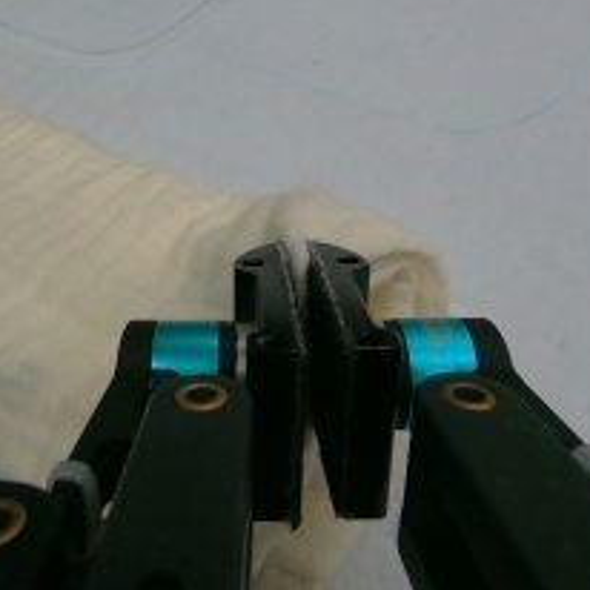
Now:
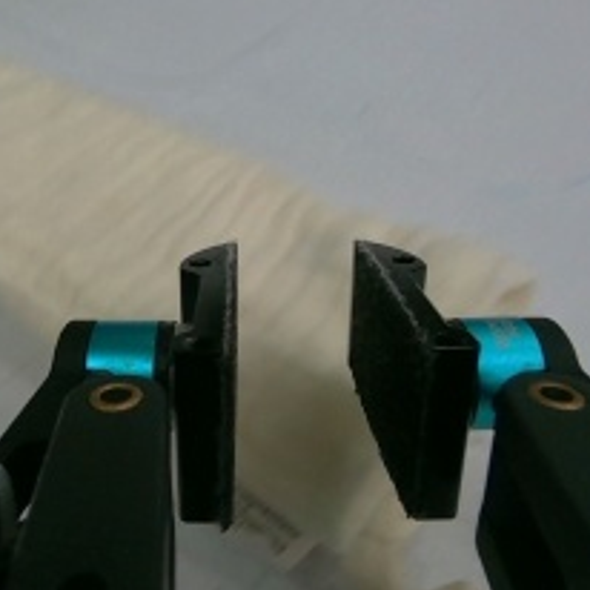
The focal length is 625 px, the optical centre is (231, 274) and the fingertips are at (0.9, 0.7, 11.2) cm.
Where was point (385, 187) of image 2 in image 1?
[339, 140]
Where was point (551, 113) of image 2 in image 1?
[500, 51]
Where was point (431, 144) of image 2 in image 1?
[382, 93]
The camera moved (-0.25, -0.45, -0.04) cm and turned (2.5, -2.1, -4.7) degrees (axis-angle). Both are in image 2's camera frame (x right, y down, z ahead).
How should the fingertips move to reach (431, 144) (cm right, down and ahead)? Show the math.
Same point in image 1: (382, 93)
Lens distortion: small, but the point shifts too little to triangulate reliably
Depth by eye ≈ 20.1 cm
Right of the camera = (x - centre x) · depth / focal length = (431 - 231) · 20.1 / 625 = 6.4 cm
Down from the camera = (y - centre y) · depth / focal length = (144 - 274) · 20.1 / 625 = -4.2 cm
From the fingertips = (right, down, depth) - fingertips = (6.4, -4.2, 20.1) - (0.9, 0.7, 11.2) = (5.5, -4.9, 8.9) cm
If I closed now, would that point be between the fingertips? no
